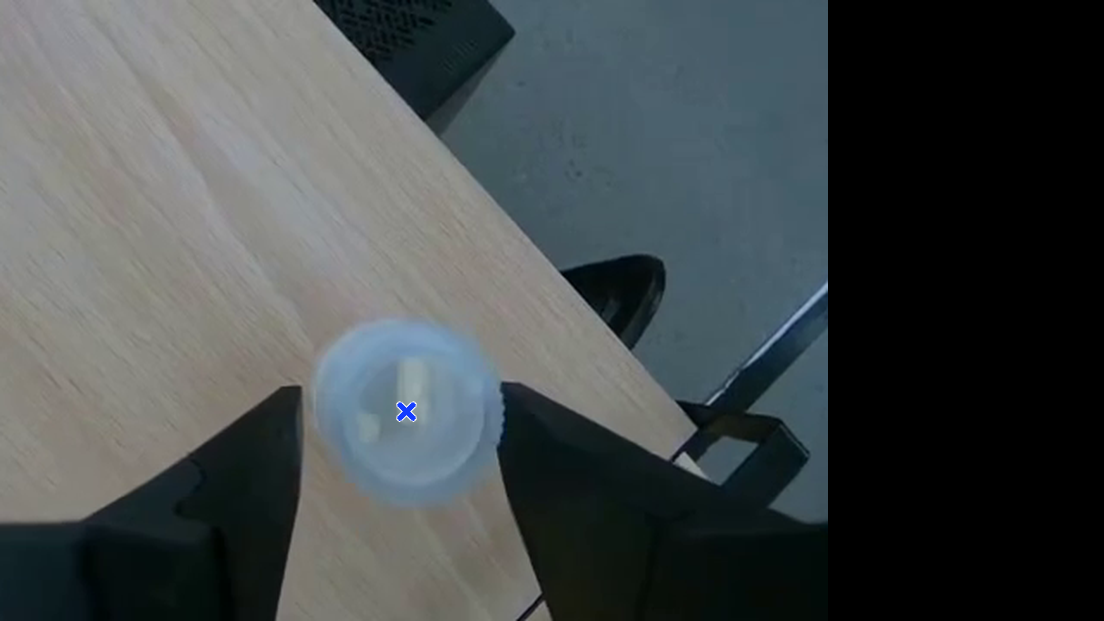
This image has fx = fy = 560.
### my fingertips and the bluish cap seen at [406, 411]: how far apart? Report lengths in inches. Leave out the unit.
0.6

